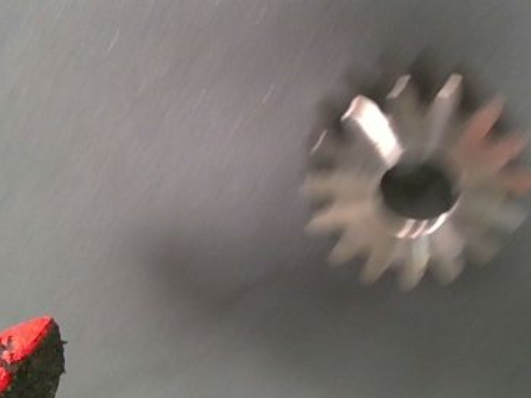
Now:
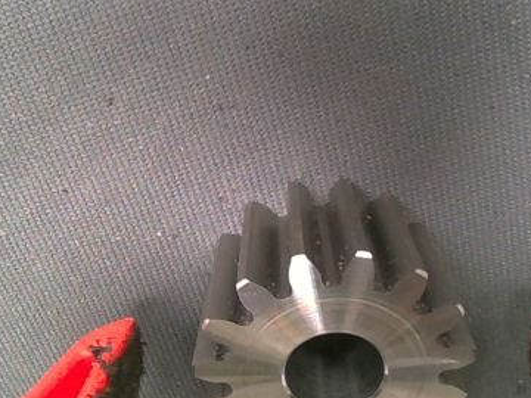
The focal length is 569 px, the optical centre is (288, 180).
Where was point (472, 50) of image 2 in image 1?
out of view
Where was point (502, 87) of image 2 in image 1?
out of view
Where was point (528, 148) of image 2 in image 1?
out of view
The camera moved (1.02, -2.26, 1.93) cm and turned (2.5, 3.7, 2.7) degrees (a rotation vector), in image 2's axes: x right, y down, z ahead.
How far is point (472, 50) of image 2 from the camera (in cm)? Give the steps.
In image 1: out of view, so can't triangulate
Depth: about 8.8 cm
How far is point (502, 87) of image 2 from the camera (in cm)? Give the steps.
In image 1: out of view, so can't triangulate
Depth: about 9.0 cm
